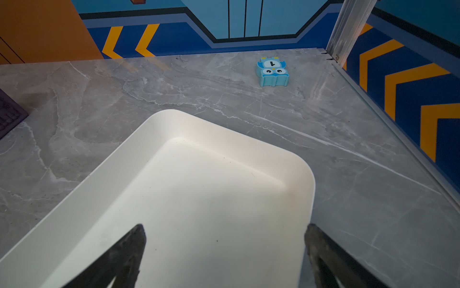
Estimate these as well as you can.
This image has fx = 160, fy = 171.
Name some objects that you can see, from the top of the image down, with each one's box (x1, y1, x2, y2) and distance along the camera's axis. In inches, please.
blue owl toy: [256, 57, 289, 87], 11.3 in
white plastic tray: [0, 110, 315, 288], 6.6 in

